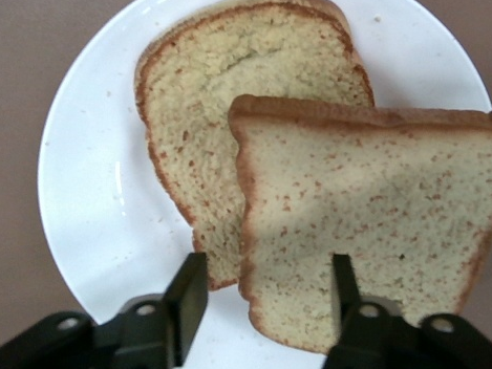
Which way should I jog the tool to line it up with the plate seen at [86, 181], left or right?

left

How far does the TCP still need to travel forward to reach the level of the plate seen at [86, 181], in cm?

approx. 3.1 cm

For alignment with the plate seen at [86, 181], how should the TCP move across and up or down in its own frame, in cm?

left by 8.9 cm, up by 3.2 cm

